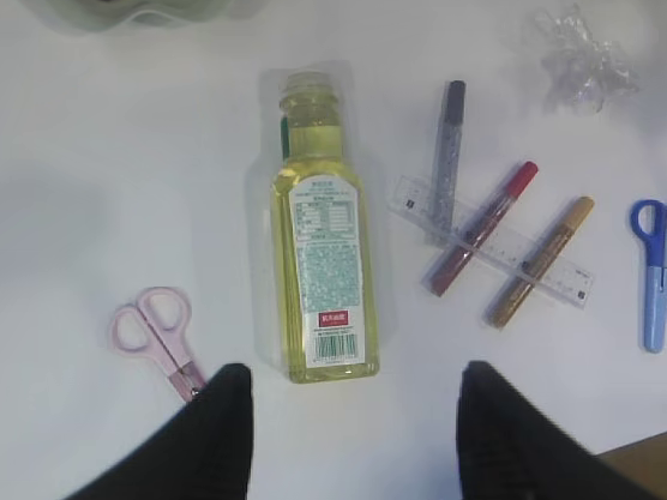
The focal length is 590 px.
Q1. Looking at a see-through print of this image from the printed side, is the bottle at (328,318) to the left or right of the pink scissors at (166,348)?
1) right
2) left
A1. 1)

Q2. Which side of the pink scissors at (166,348) would you tap to send it toward the middle of the picture, right or left?
1) left
2) right
A2. 1)

